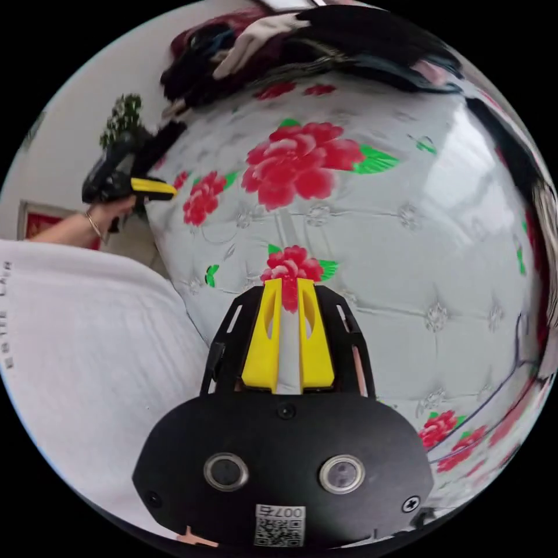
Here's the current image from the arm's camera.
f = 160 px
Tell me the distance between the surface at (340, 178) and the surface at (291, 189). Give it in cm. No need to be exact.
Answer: 5
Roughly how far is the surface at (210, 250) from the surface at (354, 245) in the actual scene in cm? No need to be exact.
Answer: 17
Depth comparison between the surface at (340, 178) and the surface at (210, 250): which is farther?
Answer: surface at (210, 250)
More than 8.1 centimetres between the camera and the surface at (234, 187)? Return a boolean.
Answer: True
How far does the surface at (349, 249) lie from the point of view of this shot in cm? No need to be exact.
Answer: 16
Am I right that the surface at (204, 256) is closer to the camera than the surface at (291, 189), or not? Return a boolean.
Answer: False
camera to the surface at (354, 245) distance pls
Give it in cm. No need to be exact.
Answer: 16
